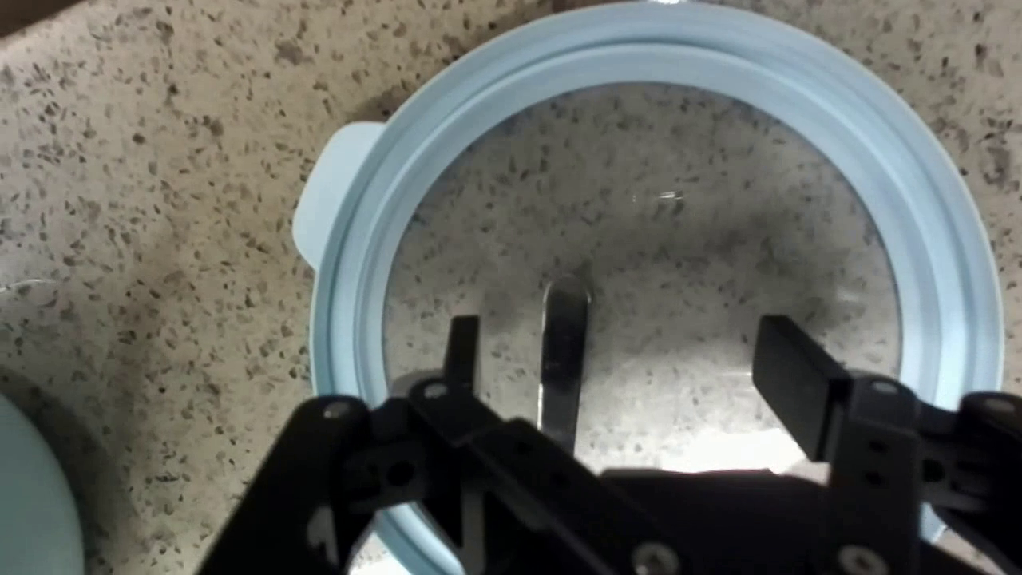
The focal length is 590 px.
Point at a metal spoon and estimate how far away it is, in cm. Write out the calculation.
Location: (564, 360)
Opposite edges: (541, 363), (583, 365)
Size in the image = √((583 − 541)² + (365 − 363)²) = 42 px
Real size ≈ 1.3 cm
Distance from the camera = focal length × real size ÷ size in the image = 590 × 1.3 ÷ 42 = 18.3 cm
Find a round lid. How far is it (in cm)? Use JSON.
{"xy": [350, 316], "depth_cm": 17.6}
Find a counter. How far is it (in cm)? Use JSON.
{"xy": [176, 199], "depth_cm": 18.7}
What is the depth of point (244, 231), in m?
0.186
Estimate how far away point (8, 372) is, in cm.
19.7
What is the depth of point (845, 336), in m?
0.171
